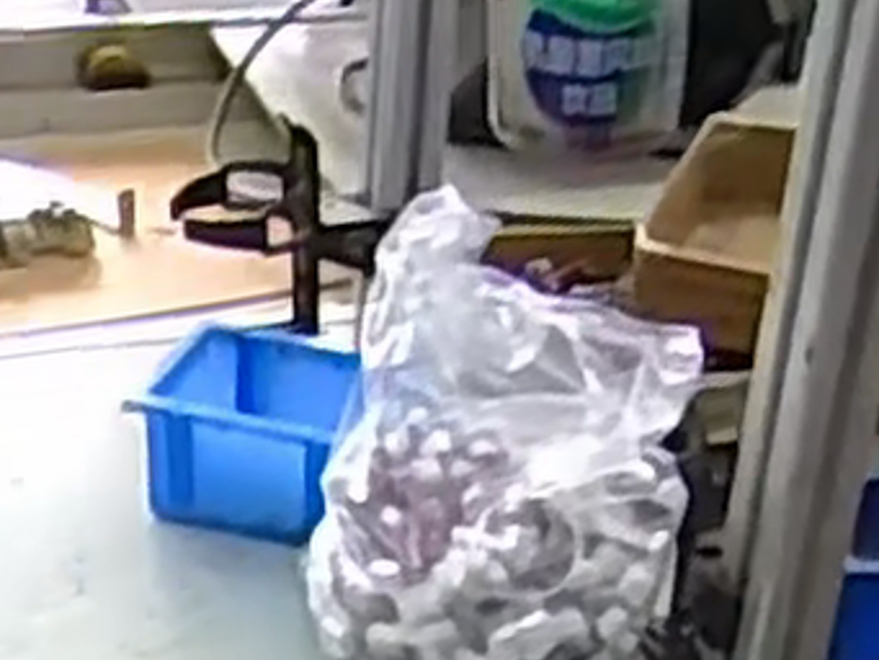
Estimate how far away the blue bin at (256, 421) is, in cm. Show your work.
Endpoints: (126, 406), (350, 406)
Actual size ≈ 12.0 cm
Size in pixels = 350 − 126 = 224 px
Focal length ≈ 1920 px
Depth = focal length × actual size ÷ size in pixels = 1920 × 12.0 ÷ 224 = 102.9 cm
